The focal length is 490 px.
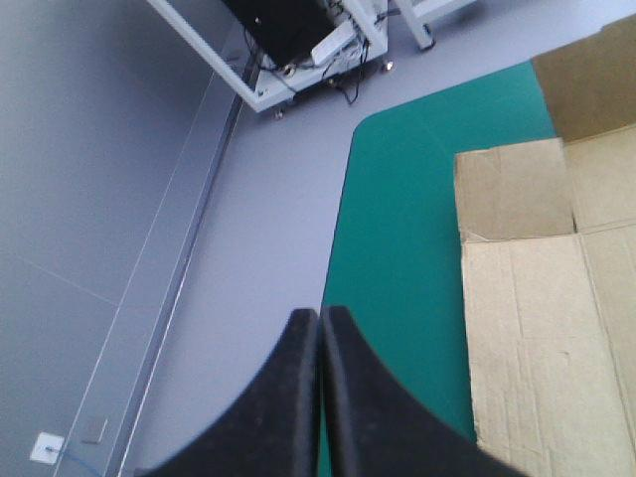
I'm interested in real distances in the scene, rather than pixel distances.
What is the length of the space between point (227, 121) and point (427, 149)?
86.79 inches

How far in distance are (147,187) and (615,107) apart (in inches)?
83.71

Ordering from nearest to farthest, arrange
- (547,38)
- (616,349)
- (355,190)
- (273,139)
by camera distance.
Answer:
(616,349) → (355,190) → (547,38) → (273,139)

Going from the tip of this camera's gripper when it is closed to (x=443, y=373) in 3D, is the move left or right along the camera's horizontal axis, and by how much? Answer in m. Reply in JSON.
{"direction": "right", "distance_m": 0.104}

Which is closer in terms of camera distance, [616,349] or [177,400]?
[616,349]

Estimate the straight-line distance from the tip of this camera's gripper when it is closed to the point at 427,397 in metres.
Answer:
0.316

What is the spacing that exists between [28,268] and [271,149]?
3.651ft

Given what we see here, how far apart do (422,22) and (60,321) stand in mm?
1787

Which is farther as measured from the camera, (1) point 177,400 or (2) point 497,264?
(1) point 177,400

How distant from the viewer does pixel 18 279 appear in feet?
5.632

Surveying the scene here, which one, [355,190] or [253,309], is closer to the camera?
[355,190]

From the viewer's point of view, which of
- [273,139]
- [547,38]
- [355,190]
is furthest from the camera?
[273,139]

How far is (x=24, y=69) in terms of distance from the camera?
6.188ft

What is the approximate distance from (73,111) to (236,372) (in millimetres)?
1257

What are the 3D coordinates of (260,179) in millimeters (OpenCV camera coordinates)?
(-243, -158, 2231)

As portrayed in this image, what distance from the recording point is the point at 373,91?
6.903 feet

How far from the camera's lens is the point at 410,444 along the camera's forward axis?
0.064m

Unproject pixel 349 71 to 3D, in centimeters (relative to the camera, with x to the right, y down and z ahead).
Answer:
(15.6, -63.9, 219.4)

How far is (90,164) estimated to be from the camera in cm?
205.2

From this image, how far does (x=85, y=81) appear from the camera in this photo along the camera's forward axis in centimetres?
211.2

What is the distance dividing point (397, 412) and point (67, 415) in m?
2.011

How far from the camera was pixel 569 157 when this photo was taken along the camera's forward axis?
1.516ft

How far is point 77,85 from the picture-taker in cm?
207.3

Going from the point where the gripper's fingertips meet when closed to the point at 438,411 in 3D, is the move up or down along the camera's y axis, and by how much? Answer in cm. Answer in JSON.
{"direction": "down", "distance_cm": 12.4}

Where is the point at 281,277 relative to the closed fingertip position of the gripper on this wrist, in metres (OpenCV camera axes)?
(-0.119, 0.198, 1.643)

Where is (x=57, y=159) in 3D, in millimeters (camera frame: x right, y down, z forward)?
(-998, -212, 1926)

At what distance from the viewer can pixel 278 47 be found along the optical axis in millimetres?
2202
